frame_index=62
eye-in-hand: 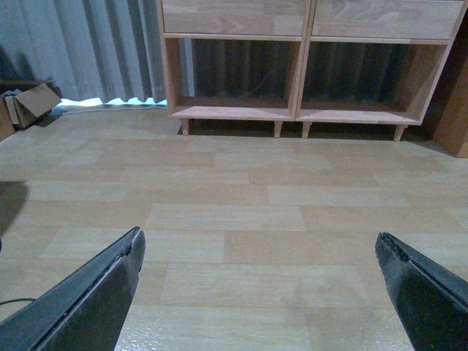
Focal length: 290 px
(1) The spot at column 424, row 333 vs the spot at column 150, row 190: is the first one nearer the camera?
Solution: Yes
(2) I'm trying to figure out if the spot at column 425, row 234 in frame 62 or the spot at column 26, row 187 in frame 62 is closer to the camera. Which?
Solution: spot at column 425, row 234 in frame 62
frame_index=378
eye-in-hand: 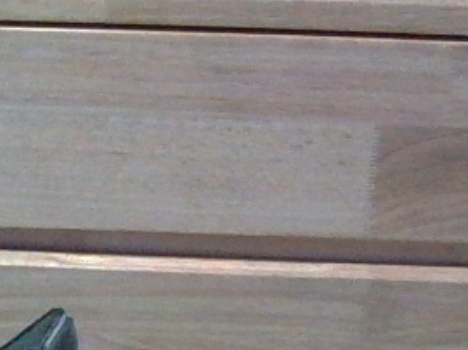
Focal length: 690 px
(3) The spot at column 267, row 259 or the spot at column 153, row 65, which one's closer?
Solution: spot at column 153, row 65
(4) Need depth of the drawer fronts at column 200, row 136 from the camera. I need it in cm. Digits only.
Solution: 41.3
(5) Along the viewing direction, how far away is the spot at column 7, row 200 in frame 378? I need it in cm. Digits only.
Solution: 45.4
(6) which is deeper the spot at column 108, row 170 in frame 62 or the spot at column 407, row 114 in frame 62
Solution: spot at column 407, row 114 in frame 62
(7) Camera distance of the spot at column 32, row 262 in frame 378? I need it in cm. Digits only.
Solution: 48.2
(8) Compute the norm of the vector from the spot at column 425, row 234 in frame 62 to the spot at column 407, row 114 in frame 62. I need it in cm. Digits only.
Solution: 87.6
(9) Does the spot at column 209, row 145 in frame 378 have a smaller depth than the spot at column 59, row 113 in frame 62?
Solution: Yes
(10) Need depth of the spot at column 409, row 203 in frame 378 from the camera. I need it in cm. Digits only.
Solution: 42.2
